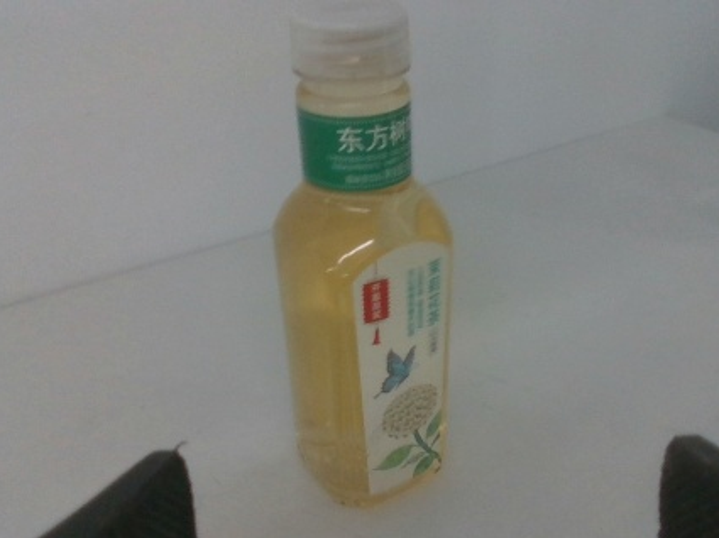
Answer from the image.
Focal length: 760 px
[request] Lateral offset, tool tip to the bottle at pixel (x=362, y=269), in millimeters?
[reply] Left: 17mm.
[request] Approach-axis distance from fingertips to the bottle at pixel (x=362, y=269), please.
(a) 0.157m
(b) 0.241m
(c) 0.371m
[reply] (a)
